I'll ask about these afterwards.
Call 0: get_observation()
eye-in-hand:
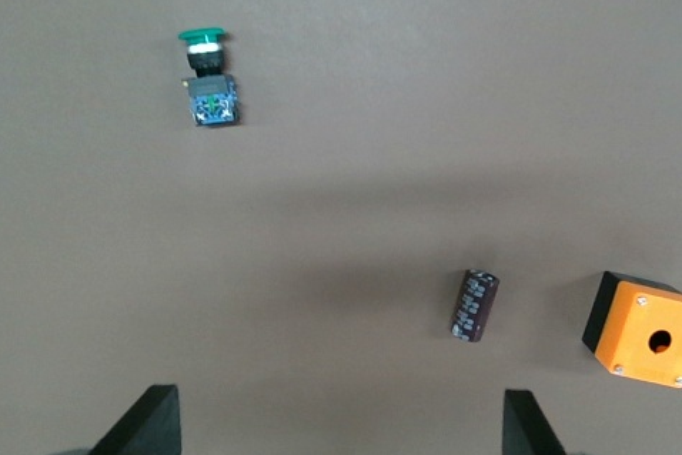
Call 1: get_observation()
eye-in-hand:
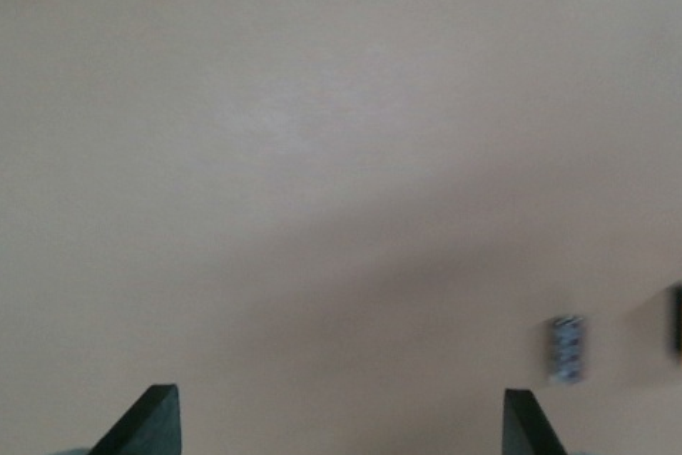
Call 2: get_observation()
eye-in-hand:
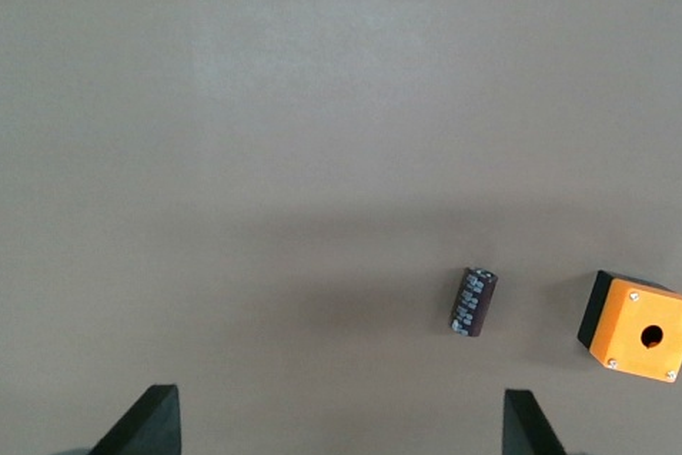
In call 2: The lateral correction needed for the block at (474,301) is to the right.
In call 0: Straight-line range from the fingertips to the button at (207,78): 35.9 centimeters.
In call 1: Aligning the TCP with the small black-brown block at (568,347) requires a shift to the right.
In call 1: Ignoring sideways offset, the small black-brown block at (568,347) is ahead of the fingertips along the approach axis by 37.2 centimeters.
